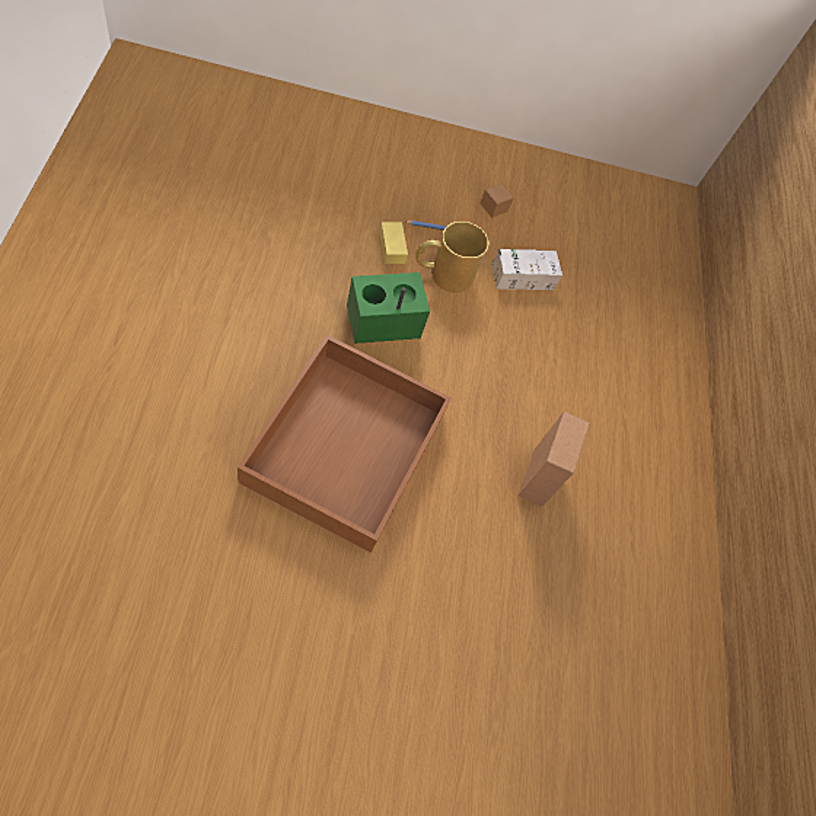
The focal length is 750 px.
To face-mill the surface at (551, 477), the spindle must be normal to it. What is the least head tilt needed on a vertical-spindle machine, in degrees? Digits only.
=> 90
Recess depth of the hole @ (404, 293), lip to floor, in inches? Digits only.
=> 0.4
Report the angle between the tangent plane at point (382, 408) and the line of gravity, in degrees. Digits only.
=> 90
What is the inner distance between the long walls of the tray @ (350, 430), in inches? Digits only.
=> 7.3
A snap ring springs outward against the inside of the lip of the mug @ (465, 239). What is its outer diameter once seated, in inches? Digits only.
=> 2.7
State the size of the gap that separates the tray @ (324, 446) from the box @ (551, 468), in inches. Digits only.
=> 5.5
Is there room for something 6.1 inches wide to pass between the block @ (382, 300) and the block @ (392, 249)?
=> No.
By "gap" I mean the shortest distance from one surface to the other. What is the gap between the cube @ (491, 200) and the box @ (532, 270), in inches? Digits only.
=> 3.9
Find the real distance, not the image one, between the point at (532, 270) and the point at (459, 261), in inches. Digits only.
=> 5.4
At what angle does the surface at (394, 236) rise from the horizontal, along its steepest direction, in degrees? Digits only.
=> 0
